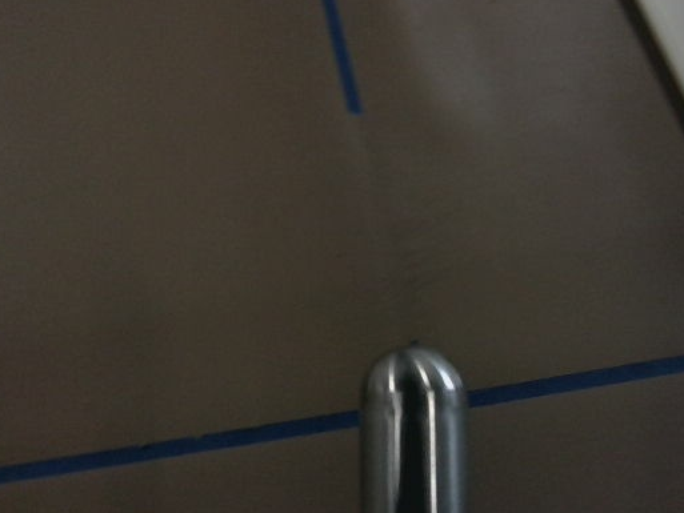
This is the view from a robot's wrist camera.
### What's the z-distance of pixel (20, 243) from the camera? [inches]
16.4

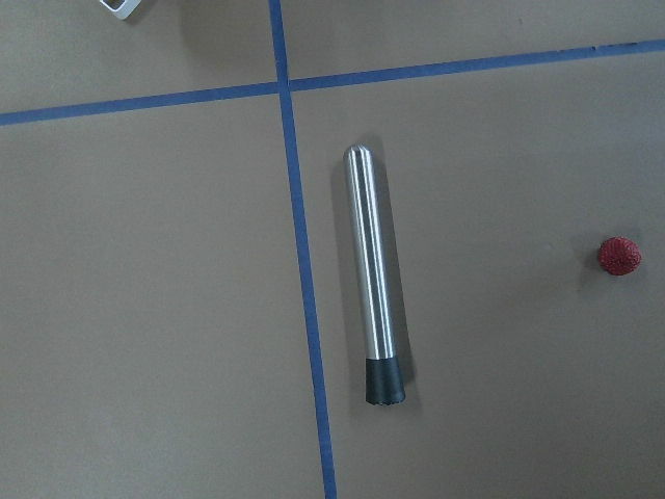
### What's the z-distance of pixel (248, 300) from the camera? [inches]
15.9

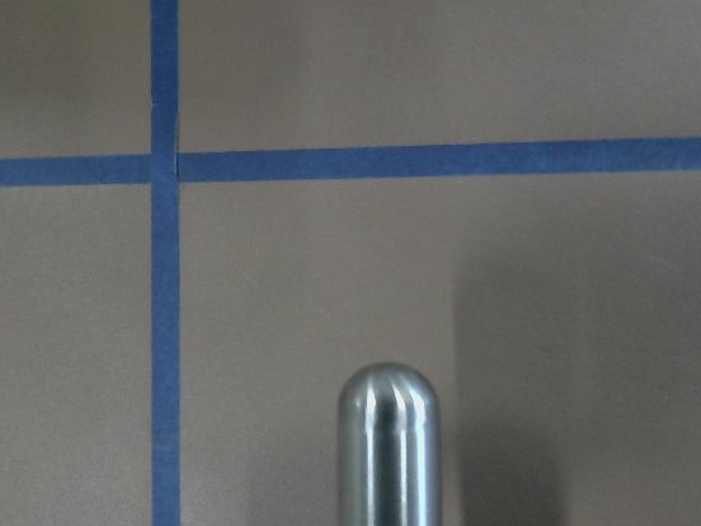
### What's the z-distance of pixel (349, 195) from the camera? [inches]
7.4

